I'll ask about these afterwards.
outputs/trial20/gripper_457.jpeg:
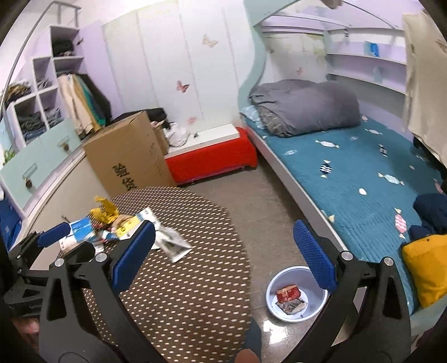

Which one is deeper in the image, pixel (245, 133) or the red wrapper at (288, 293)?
Pixel (245, 133)
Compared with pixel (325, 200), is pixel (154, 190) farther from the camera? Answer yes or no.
No
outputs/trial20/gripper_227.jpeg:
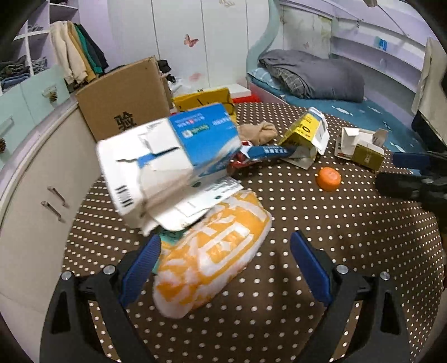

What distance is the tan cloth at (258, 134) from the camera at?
212 mm
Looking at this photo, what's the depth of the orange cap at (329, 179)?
166 mm
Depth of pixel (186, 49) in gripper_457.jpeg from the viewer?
1256 mm
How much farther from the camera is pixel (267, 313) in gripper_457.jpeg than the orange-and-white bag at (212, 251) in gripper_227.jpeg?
530 mm
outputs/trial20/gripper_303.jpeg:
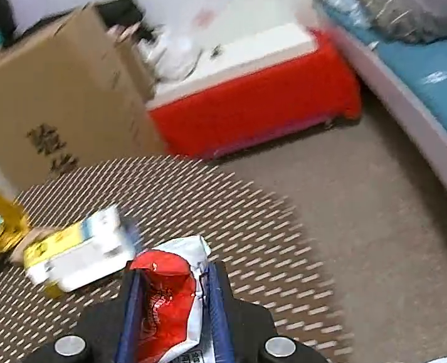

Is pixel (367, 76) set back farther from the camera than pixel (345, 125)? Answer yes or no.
No
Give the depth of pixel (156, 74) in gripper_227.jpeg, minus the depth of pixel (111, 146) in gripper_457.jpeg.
-273 mm
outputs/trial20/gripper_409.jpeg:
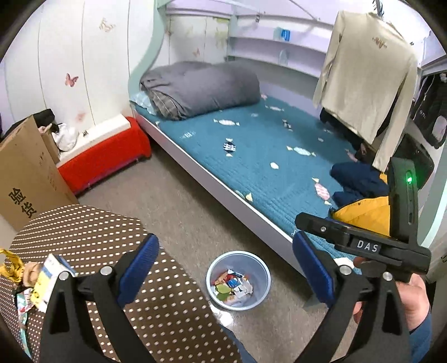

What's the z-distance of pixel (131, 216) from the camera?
1021 mm
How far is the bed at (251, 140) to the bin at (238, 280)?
750 mm
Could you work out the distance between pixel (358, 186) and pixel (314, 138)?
532 mm
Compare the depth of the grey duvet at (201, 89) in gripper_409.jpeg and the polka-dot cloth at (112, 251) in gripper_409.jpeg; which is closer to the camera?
The polka-dot cloth
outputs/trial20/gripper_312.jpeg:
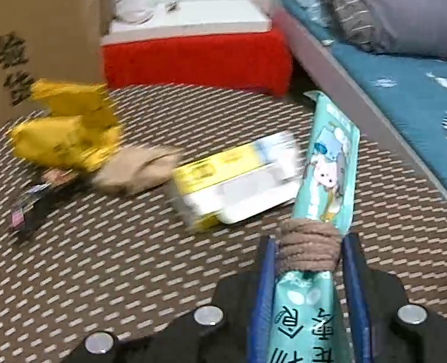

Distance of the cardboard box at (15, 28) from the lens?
774 mm
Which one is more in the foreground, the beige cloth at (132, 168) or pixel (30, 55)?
The beige cloth at (132, 168)
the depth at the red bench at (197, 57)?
1364 mm
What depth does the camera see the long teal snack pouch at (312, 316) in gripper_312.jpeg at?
99 mm
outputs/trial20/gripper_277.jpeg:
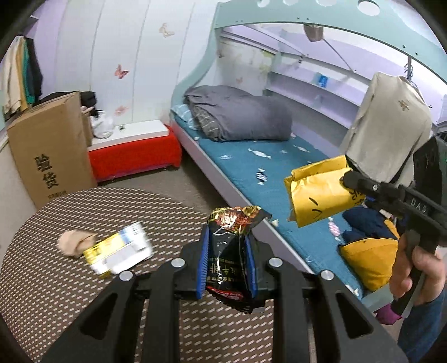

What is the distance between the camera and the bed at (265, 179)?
960 mm
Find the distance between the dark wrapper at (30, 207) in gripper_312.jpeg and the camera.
262 mm
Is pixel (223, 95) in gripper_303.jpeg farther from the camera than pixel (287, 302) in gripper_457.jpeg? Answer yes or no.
Yes
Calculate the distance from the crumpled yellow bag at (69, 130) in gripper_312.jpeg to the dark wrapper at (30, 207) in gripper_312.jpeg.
71 mm
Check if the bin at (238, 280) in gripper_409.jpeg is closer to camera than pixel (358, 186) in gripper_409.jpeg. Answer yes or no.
No
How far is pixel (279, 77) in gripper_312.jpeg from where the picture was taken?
1511 mm
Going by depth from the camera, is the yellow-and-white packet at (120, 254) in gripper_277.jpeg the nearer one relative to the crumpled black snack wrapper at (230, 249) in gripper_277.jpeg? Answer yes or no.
No
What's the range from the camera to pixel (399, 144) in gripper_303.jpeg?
1349 mm
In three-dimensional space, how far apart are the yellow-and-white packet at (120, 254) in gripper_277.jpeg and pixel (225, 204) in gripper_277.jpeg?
1159 mm
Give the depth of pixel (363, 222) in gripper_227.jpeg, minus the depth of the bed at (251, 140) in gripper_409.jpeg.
-796 mm
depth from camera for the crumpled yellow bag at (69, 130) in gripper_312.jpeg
257 mm
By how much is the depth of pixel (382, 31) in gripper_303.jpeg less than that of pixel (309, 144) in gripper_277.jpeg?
534 mm
